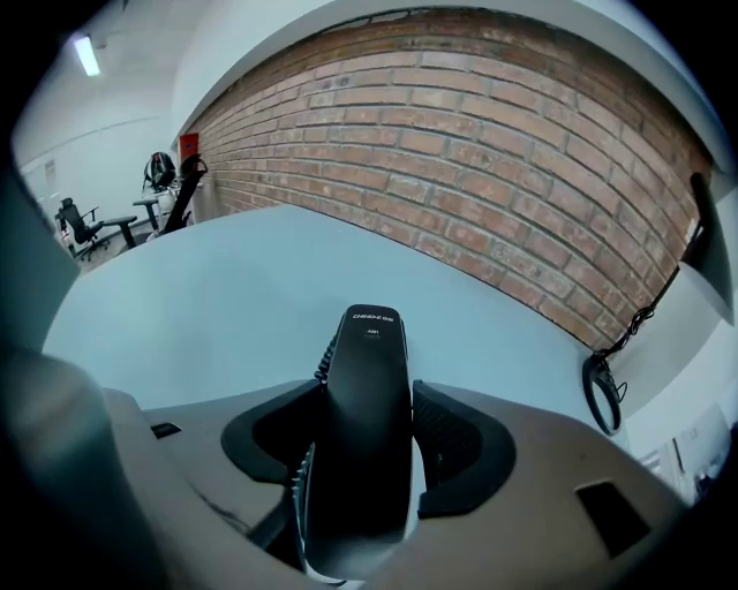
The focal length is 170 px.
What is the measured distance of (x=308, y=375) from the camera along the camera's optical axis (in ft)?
0.56

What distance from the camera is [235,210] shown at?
93.3cm

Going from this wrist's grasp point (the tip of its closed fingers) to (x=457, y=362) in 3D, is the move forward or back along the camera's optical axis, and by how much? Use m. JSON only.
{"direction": "forward", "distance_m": 0.106}

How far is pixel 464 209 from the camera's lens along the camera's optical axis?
35.3cm

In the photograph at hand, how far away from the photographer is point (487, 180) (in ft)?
0.97

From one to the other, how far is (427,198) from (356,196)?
0.21 meters

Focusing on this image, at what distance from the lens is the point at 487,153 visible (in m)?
0.27

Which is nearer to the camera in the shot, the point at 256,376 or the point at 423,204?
the point at 256,376

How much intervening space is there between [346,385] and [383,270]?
0.28m

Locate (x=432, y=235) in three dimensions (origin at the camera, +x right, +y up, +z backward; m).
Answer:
(0.163, 0.155, -0.421)

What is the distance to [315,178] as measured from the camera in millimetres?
525

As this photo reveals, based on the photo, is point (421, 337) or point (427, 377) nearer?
point (427, 377)

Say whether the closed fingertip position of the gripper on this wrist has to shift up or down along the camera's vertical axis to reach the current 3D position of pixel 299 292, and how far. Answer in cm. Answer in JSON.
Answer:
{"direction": "up", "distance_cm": 5.9}

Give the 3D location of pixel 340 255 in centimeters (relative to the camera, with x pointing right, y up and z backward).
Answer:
(-6.2, 8.7, -36.7)

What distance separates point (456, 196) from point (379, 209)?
0.678 ft

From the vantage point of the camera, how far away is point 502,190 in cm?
29.0

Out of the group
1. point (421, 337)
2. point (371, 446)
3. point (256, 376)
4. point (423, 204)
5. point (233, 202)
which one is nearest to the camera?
point (371, 446)

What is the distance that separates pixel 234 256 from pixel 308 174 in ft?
1.41

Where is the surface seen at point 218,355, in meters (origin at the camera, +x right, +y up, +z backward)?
(-0.173, -0.068, -0.157)

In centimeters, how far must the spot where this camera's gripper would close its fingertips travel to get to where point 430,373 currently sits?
12.7

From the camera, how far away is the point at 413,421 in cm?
9.7

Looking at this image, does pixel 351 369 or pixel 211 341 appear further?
pixel 211 341

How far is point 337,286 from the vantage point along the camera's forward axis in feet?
0.94

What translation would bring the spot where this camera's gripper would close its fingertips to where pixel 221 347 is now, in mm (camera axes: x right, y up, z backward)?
(-167, -8, -59)

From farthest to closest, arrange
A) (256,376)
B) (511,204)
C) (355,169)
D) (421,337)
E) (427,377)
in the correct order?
1. (355,169)
2. (511,204)
3. (421,337)
4. (427,377)
5. (256,376)

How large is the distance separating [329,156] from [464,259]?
0.51 metres

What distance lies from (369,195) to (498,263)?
38.8cm
